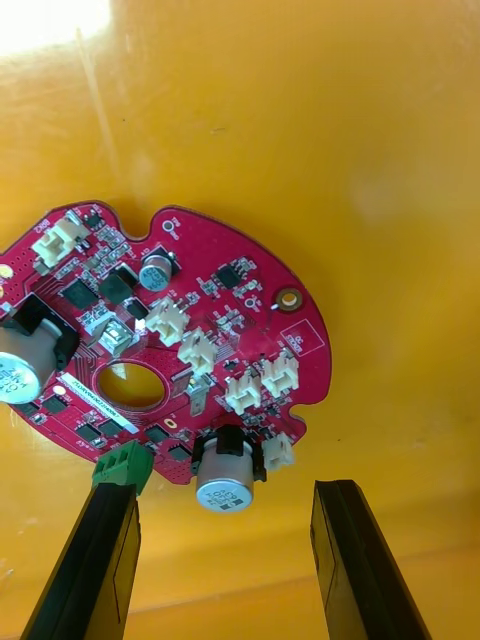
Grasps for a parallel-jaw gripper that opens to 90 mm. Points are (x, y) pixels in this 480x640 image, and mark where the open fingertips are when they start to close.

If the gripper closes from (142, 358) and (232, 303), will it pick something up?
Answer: Yes

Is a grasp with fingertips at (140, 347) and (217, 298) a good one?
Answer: Yes

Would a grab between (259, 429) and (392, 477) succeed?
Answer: No

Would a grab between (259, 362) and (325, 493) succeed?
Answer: No

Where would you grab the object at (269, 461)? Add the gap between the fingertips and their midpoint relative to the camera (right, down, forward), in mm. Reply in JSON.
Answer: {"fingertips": [[186, 412], [276, 490]], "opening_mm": 45, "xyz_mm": [1, 42, 116]}

